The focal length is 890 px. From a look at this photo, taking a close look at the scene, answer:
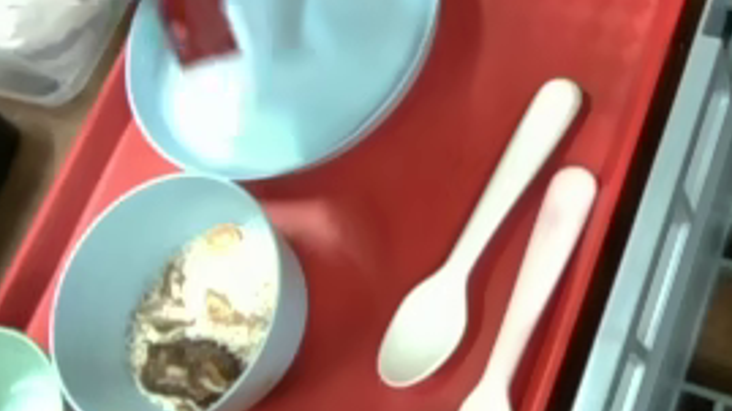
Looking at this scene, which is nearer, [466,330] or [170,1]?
[466,330]

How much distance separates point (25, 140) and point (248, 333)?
22.1 cm

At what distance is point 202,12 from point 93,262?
0.436ft

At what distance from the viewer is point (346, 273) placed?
0.428m

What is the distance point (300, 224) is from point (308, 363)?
70mm

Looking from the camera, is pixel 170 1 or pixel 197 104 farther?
pixel 197 104

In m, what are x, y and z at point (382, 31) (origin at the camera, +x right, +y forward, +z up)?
(0.010, 0.463, 0.090)

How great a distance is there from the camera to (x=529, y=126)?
0.400 meters

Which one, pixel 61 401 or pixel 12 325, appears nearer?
pixel 61 401

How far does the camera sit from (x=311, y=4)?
491mm

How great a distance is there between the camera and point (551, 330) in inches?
14.45

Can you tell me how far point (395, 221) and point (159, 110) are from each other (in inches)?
6.17

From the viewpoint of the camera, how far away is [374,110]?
439mm

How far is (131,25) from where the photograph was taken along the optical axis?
515 millimetres

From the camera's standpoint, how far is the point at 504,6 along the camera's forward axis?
439 millimetres

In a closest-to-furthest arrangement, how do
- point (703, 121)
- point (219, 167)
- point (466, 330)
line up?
point (703, 121)
point (466, 330)
point (219, 167)

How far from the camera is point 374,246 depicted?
42.5 cm

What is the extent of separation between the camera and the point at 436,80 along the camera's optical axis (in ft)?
1.450

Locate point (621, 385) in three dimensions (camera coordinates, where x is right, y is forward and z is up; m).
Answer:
(0.082, 0.273, -0.057)

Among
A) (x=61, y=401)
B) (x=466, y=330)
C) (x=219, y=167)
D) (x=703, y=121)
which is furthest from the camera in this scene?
(x=219, y=167)

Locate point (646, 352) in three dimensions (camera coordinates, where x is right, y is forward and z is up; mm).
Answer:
(94, 285, -49)

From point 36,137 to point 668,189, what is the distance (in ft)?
1.309

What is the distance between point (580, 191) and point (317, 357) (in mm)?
144
